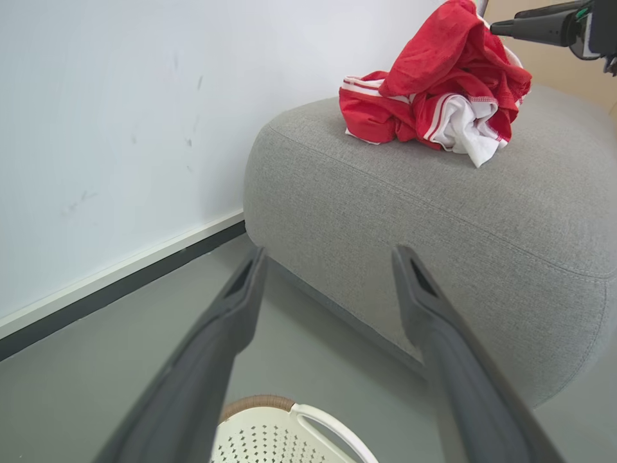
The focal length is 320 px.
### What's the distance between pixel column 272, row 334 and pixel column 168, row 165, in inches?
13.7 in

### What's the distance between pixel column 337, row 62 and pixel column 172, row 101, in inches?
16.8 in

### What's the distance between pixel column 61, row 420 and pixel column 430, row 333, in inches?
21.6 in

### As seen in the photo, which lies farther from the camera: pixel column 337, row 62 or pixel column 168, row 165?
Pixel column 337, row 62, by depth.

